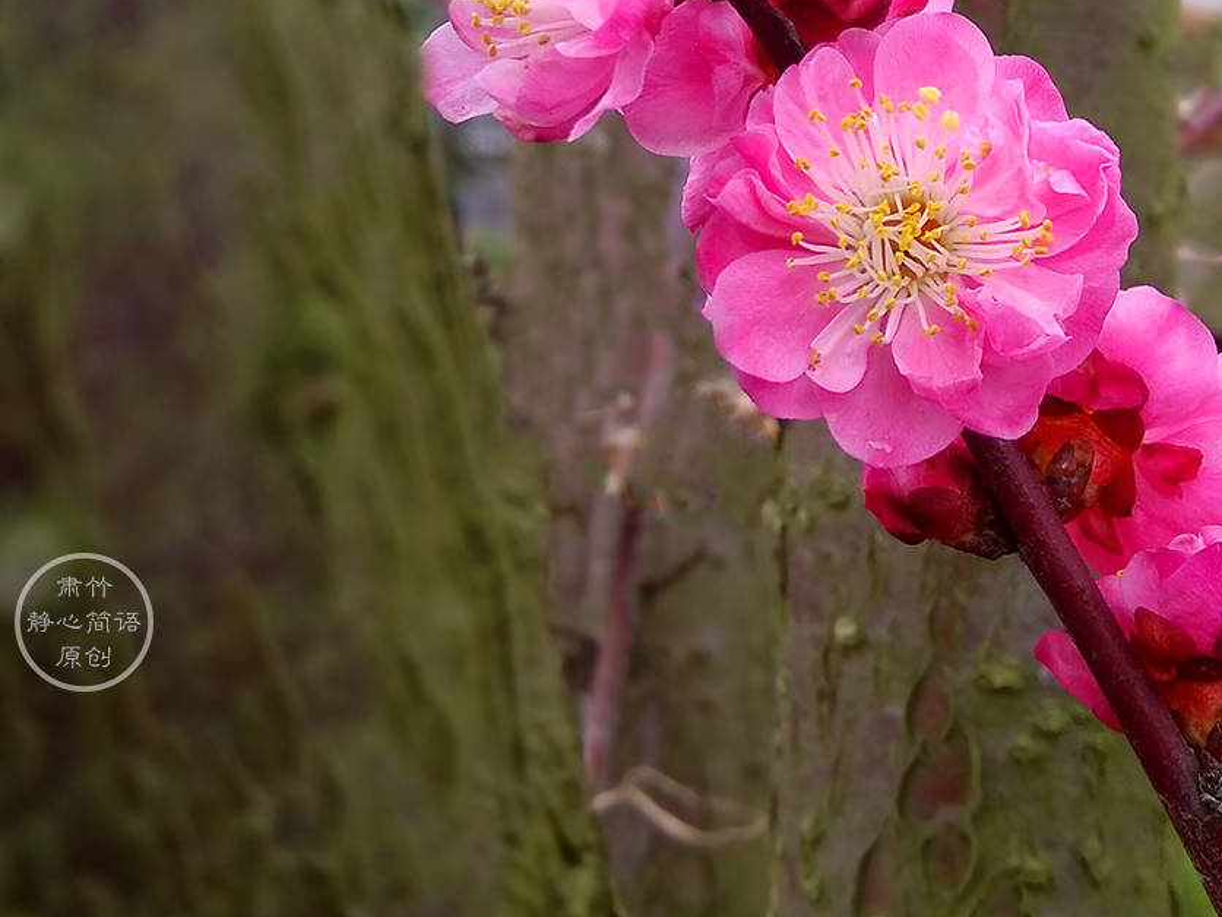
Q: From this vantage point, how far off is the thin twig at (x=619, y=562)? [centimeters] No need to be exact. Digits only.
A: 26
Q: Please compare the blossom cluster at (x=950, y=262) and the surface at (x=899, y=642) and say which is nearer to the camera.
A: blossom cluster at (x=950, y=262)
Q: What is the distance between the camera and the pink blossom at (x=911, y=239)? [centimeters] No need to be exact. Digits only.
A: 12
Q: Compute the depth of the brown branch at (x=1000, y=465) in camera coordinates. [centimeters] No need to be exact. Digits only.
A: 11
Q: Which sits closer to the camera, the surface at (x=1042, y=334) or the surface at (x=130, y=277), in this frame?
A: surface at (x=130, y=277)
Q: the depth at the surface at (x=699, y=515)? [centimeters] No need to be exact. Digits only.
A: 29
